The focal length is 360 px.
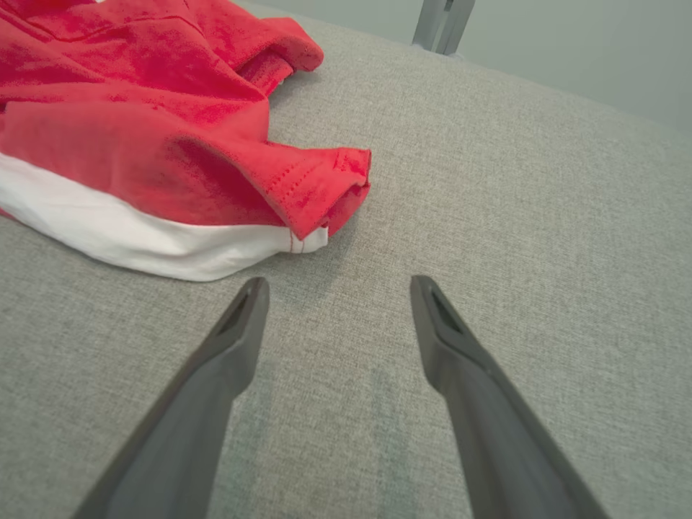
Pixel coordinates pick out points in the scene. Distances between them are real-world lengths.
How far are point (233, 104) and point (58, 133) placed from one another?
0.083 m

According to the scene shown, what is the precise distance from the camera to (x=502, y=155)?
247mm

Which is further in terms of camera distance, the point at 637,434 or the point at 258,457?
the point at 637,434

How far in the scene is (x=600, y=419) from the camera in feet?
0.525

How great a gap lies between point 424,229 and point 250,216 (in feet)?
0.319

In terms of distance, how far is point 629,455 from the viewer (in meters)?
0.155

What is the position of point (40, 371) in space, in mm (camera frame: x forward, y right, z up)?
(133, -122, -45)

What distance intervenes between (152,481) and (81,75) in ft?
0.706

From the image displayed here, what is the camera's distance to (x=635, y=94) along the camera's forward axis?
1.920ft

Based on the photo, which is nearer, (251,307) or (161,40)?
(251,307)

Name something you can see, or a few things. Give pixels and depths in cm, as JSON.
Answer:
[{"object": "shorts", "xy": [80, 130], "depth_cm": 13.5}, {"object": "leg hem", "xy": [326, 187], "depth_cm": 12.0}]

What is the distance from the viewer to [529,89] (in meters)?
0.326

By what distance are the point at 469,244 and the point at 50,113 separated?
0.208m

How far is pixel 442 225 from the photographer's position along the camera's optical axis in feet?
0.657

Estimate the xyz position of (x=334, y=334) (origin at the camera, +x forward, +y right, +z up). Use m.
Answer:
(0.157, -0.005, -0.033)

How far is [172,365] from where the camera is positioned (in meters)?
0.141

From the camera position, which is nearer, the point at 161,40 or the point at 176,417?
the point at 176,417

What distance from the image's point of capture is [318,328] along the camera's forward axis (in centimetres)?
15.8
